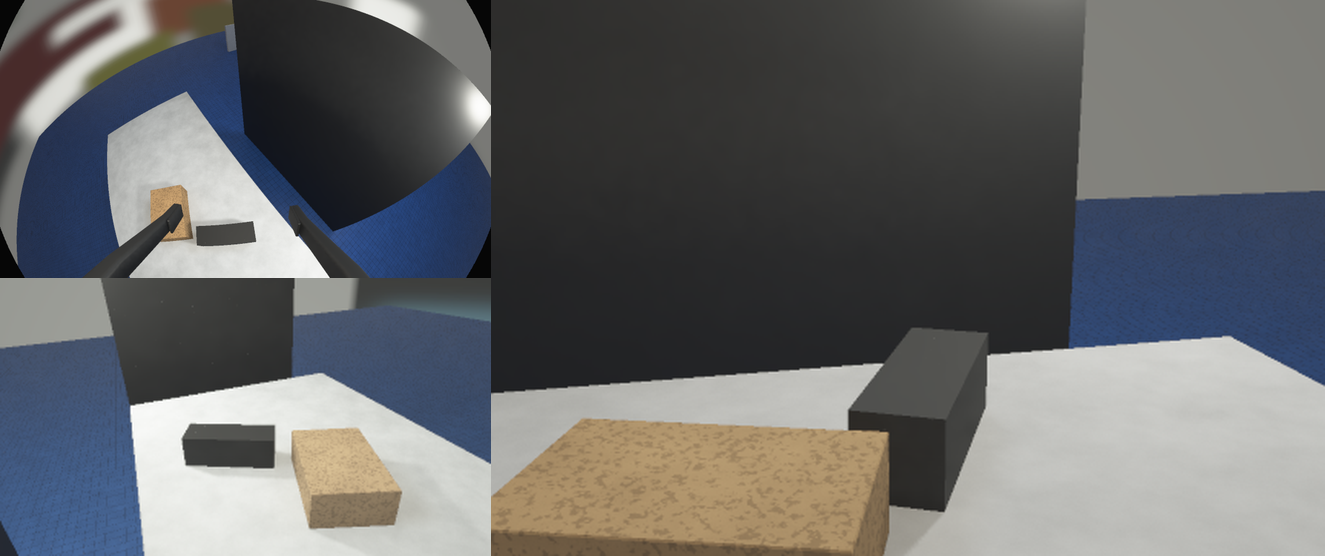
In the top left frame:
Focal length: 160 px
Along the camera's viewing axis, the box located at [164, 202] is 40.1 centimeters out.
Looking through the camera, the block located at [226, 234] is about 35.0 centimeters away.
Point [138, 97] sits 203.5 centimeters from the camera.
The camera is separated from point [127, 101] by 199.8 centimeters.
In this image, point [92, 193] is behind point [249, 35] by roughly 37.1 centimeters.
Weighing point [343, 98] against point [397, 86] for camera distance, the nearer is point [397, 86].
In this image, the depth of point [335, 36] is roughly 35.8 centimeters.
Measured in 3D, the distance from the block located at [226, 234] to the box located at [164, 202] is 19.9 centimeters.
